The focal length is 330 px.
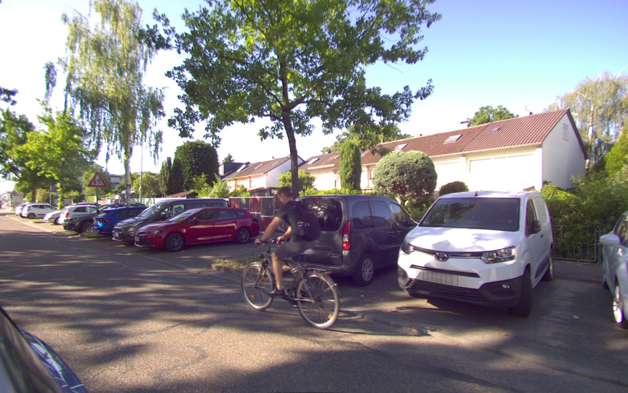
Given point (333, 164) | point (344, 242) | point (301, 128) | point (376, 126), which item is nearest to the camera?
point (344, 242)

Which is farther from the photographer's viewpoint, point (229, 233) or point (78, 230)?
point (78, 230)

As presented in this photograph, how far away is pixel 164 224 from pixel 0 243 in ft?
24.7

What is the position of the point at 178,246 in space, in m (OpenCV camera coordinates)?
(-4.40, 1.67, 10.97)

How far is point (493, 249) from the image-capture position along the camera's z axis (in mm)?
4298

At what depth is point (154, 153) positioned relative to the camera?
1863cm

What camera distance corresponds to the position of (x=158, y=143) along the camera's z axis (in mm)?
18367

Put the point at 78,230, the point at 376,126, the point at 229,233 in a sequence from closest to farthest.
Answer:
the point at 376,126 < the point at 229,233 < the point at 78,230

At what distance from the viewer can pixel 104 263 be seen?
30.3ft

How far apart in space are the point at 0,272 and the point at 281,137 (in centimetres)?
749

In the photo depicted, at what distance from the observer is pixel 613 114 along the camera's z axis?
27018 millimetres

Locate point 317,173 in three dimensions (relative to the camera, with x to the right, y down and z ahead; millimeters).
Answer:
(1045, -2551, 39311)

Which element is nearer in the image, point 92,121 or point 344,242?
point 344,242

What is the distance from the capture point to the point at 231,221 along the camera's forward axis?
12.5 m

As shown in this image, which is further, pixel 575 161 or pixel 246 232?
pixel 575 161

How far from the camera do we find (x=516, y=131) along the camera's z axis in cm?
2356

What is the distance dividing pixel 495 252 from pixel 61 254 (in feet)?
41.4

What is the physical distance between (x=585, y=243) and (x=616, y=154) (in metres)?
18.5

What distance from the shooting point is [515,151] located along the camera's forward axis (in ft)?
72.0

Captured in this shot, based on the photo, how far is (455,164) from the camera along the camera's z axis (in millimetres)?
25584

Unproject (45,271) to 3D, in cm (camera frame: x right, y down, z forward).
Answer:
(-617, 173, 764)

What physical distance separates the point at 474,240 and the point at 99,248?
1373 cm

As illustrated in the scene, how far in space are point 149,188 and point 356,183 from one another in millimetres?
20031
